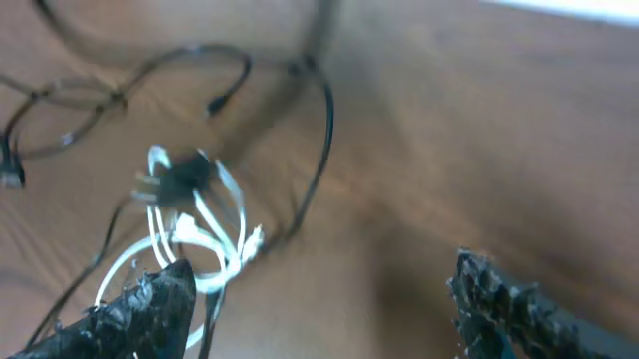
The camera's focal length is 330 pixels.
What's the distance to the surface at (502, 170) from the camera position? 0.272 metres
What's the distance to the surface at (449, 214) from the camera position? 0.255 metres
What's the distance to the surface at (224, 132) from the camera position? 0.329 metres
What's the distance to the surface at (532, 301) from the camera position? 0.065 metres
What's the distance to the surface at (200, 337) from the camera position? 0.224 metres
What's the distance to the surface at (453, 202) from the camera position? 0.260 metres
